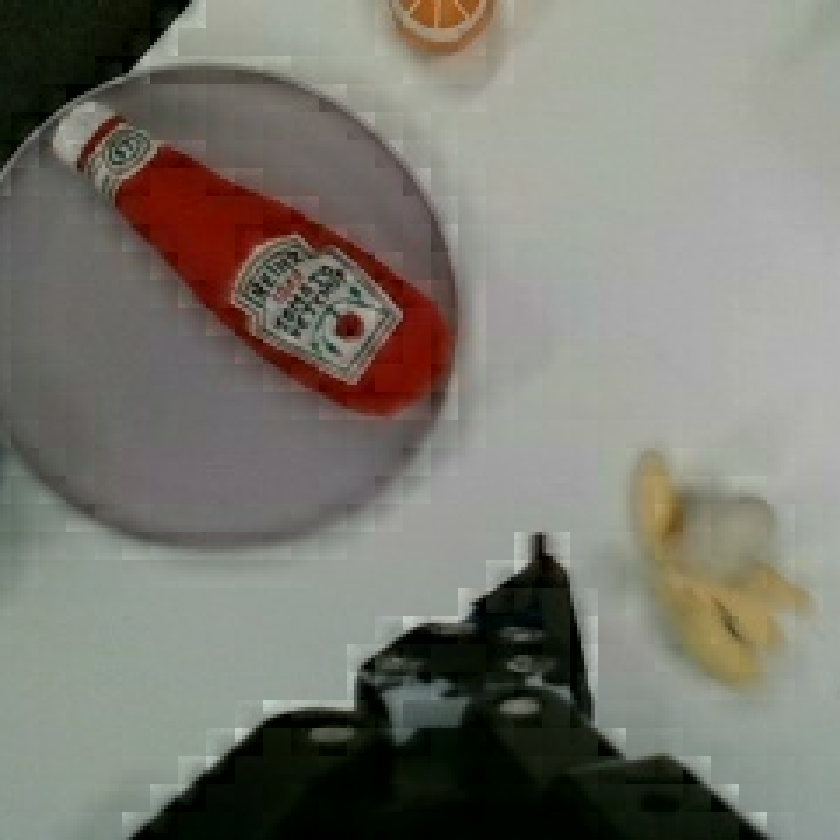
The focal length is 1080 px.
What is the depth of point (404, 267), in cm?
58.7
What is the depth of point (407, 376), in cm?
55.1
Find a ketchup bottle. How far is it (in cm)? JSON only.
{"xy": [302, 292], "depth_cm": 54.2}
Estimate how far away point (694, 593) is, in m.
0.584
